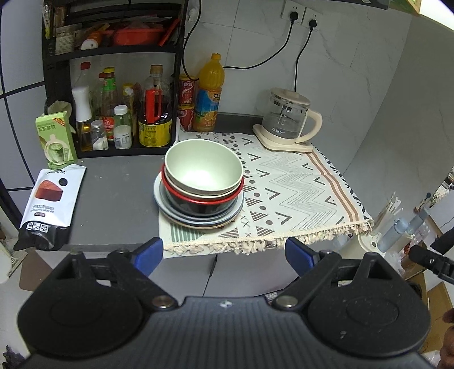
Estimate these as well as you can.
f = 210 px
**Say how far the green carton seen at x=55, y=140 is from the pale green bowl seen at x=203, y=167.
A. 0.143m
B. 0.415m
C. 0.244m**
B. 0.415m

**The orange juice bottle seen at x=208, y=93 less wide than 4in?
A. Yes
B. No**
A. Yes

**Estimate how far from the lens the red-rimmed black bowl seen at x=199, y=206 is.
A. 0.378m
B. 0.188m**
A. 0.378m

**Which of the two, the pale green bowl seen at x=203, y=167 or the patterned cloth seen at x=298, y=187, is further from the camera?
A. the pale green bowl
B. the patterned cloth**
B. the patterned cloth

